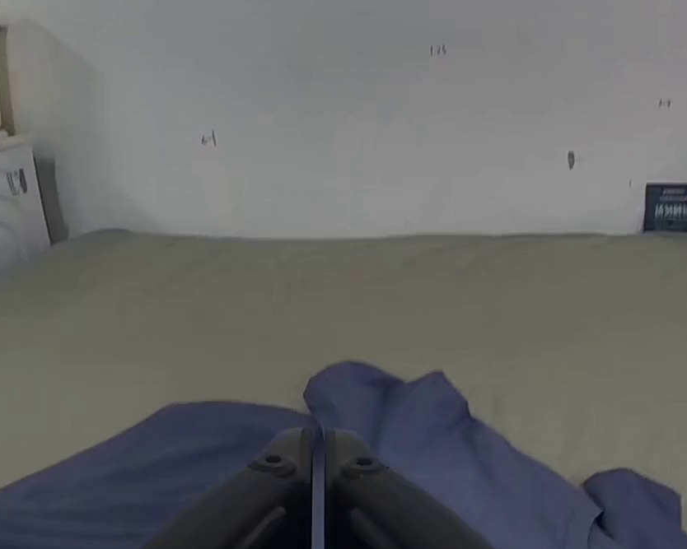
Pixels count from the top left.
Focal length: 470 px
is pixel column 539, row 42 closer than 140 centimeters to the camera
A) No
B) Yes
B) Yes
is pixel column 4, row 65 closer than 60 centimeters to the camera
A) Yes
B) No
B) No
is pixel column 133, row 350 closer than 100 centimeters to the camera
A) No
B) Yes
B) Yes
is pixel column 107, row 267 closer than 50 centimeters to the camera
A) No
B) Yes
A) No
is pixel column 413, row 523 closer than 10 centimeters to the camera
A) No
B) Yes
B) Yes
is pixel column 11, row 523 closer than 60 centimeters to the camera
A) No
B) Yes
B) Yes
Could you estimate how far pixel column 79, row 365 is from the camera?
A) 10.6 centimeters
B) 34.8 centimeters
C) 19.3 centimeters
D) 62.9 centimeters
D) 62.9 centimeters
